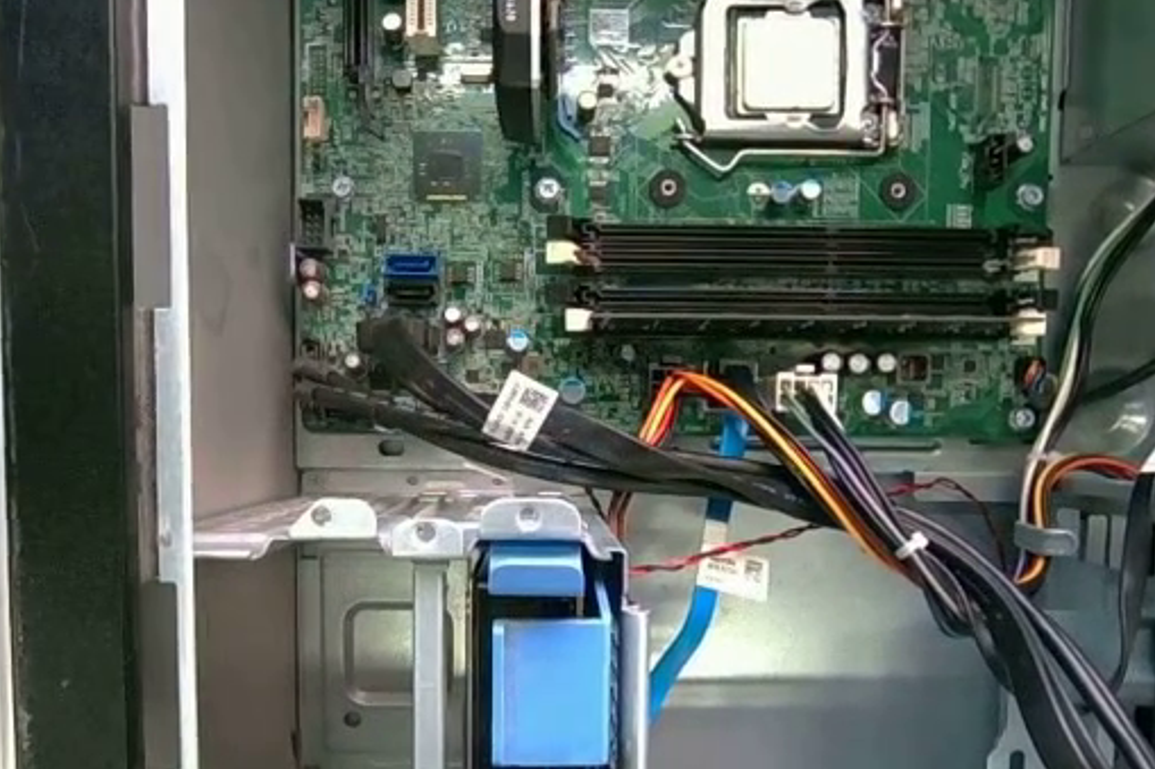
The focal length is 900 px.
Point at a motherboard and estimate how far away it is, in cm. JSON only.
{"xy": [616, 164], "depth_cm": 28.9}
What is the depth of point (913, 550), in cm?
23.9
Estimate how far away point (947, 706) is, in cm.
32.0
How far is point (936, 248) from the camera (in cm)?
28.5
